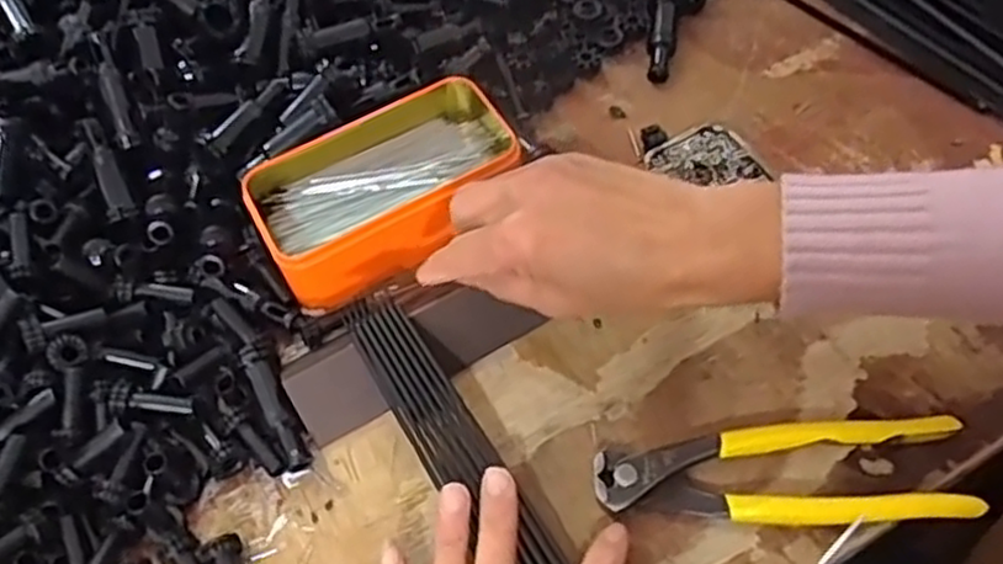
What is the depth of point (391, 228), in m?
0.45
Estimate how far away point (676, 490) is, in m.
0.37
